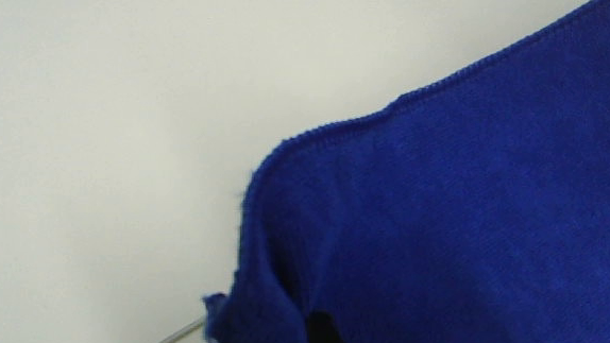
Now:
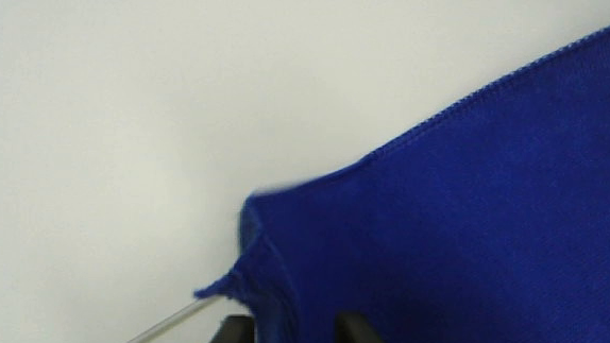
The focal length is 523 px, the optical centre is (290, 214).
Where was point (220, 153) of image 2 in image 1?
[218, 194]
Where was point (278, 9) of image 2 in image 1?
[268, 69]
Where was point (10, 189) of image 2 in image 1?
[36, 220]
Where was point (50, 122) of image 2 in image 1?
[71, 162]
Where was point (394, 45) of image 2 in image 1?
[364, 106]
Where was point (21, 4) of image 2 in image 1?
[42, 53]
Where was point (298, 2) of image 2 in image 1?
[285, 65]
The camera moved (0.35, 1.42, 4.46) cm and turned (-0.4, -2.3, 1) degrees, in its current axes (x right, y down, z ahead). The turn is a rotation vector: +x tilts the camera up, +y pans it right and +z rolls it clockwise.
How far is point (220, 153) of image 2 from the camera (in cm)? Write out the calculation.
In image 1: (218, 194)
Lens distortion: small
Without the rotation = (218, 194) rotated by (0.4, 2.3, -1) degrees = (239, 192)
Disparity in y = 192 − 153 = 39 px
Pixels from centre = 192 − 214 = -22 px
Depth = (focal length × move down − pixels from centre × move ahead) ÷ disparity = (523 × 1.42 − (-22) × 4.46) ÷ 39 = (742.66 − (-98.12)) ÷ 39 = 840.78 ÷ 39 = 21.6 cm
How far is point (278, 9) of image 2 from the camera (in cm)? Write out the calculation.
In image 1: (268, 69)
Lens distortion: small
Without the rotation = (268, 69) rotated by (0.4, 2.3, -1) degrees = (286, 65)
Disparity in y = 65 − 9 = 56 px
Pixels from centre = 65 − 214 = -149 px
Depth = (focal length × move down − pixels from centre × move ahead) ÷ disparity = (523 × 1.42 − (-149) × 4.46) ÷ 56 = (742.66 − (-664.54)) ÷ 56 = 1407.2 ÷ 56 = 25.1 cm
